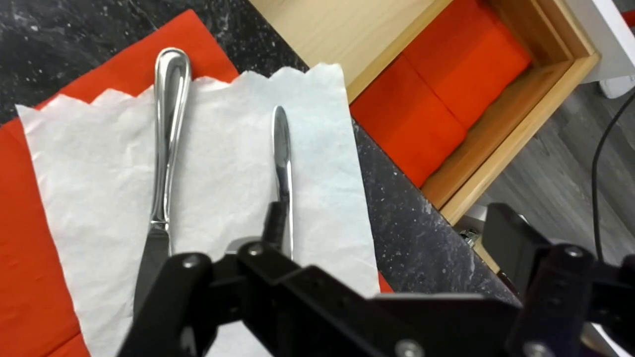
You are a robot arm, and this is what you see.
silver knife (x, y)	x=166, y=128
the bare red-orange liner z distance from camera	433 mm
